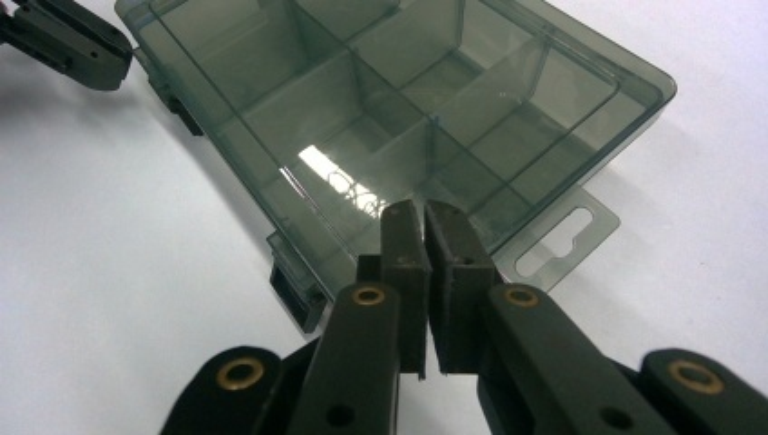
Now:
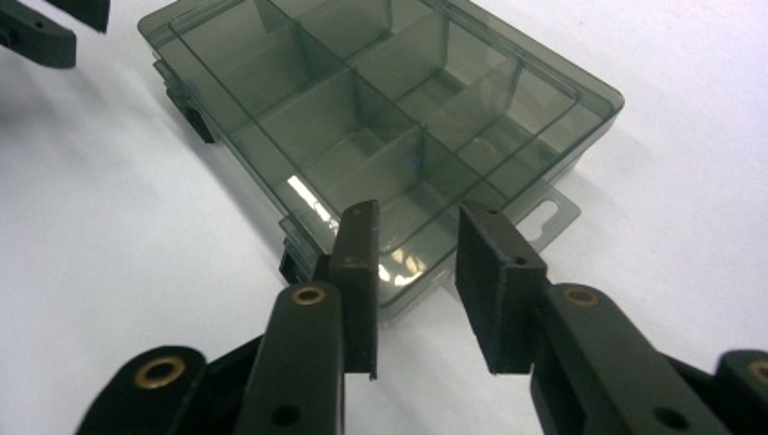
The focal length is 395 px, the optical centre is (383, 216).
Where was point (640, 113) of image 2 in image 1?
[688, 98]
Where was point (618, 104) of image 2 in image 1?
[669, 92]
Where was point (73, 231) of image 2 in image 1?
[53, 232]
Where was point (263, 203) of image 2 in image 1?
[256, 203]
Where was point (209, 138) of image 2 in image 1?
[196, 130]
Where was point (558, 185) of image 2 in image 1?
[591, 188]
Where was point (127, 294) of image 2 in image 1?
[109, 304]
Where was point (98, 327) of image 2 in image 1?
[78, 340]
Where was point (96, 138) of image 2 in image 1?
[79, 129]
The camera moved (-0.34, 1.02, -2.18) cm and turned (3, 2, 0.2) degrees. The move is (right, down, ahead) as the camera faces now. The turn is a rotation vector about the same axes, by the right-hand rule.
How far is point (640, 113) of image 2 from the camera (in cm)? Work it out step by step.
Same point in image 1: (688, 98)
Lens distortion: small
Corrected for the turn = (688, 98) rotated by (-3, -2, -0.2) degrees = (662, 122)
Parallax in x = 662 - 640 = 22 px
Pixels from centre = 662 - 383 = 279 px
Depth = (focal length × move right - pixels from centre × move ahead) / parallax = (395 × (-0.34) - 279 × (-2.18)) / 22 = (-134.3 - (-608.22)) / 22 = 473.92 / 22 = 21.5 cm
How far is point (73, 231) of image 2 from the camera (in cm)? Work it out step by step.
Same point in image 1: (53, 232)
Lens distortion: small
Corrected for the turn = (53, 232) rotated by (-3, -2, -0.2) degrees = (28, 255)
Parallax in x = 28 - 73 = -45 px
Pixels from centre = 28 - 383 = -355 px
Depth = (focal length × move right - pixels from centre × move ahead) / parallax = (395 × (-0.34) - (-355) × (-2.18)) / (-45) = (-134.3 - 773.9) / (-45) = -908.2 / (-45) = 20.2 cm
